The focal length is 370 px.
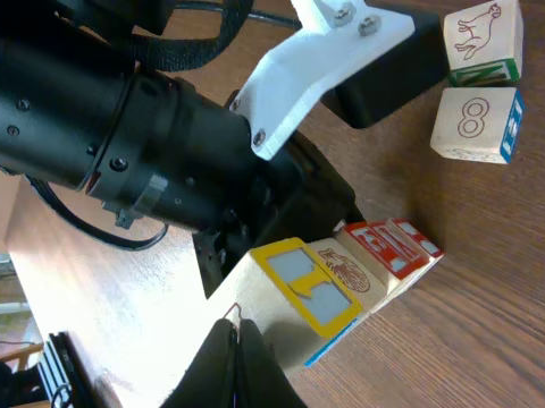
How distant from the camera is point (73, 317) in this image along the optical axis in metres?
0.480

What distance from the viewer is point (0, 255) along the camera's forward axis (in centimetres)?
212.2

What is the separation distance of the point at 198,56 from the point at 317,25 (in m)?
0.054

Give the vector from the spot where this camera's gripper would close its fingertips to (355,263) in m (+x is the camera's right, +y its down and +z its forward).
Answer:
(0.041, -0.012, 0.049)

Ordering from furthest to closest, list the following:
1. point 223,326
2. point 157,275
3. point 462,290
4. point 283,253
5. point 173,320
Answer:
point 157,275
point 173,320
point 462,290
point 283,253
point 223,326

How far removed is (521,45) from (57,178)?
0.223m

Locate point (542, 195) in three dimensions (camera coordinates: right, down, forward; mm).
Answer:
(130, -4, 191)

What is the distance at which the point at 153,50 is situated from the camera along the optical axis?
0.128 meters

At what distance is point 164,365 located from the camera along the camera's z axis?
1.153ft

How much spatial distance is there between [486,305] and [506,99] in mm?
102

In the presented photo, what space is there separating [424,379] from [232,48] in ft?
0.984

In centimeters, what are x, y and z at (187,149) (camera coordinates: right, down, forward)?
(-3.2, -2.1, 13.5)

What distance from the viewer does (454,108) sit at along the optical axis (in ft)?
0.622

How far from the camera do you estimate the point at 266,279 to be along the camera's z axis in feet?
0.331

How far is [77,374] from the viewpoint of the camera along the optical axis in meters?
0.450

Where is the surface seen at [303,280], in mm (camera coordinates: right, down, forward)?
(9, 22, 109)

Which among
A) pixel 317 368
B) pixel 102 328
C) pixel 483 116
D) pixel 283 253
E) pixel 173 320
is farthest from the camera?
pixel 102 328

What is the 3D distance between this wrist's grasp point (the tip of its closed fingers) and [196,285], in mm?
250

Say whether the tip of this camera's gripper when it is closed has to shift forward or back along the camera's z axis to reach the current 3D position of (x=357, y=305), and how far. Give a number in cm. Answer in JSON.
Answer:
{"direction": "forward", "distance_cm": 1.9}

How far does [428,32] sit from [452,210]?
114 millimetres

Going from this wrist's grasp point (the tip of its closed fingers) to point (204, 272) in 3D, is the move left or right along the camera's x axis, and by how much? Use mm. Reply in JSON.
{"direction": "left", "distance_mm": 19}

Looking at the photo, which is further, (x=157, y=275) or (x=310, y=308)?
(x=157, y=275)

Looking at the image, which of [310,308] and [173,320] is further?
[173,320]

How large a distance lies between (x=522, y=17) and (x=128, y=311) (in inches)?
16.18

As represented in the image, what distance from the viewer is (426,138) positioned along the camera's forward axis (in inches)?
8.93

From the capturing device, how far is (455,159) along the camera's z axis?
0.708 ft

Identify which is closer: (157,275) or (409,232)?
(409,232)
